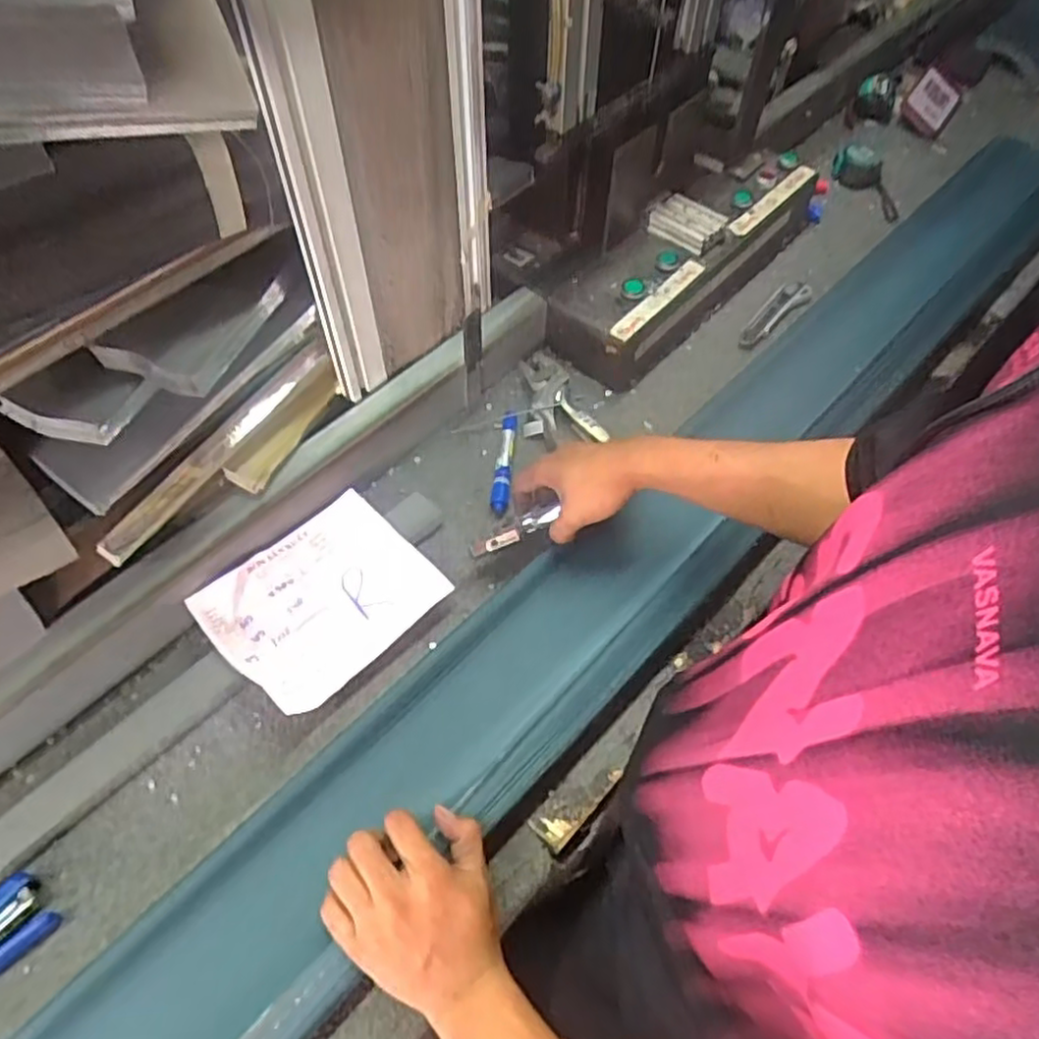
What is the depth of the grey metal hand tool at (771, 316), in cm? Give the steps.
Opposite edges: (738, 345), (809, 285)
Actual size parallel to the image plane ≈ 12.0 cm
Size in pixels = √((809 − 738)² + (345 − 285)²) = 93 px
Focal length ≈ 720 px
Distance = focal length × actual size ÷ size in pixels = 720 × 12.0 ÷ 93 = 92.9 cm
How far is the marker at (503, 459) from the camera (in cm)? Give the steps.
Opposite edges: (511, 412), (497, 518)
Actual size parallel to the image plane ≈ 11.6 cm
Size in pixels = √((511 − 497)² + (518 − 412)²) = 107 px
Distance = focal length × actual size ÷ size in pixels = 720 × 11.6 ÷ 107 = 78.1 cm
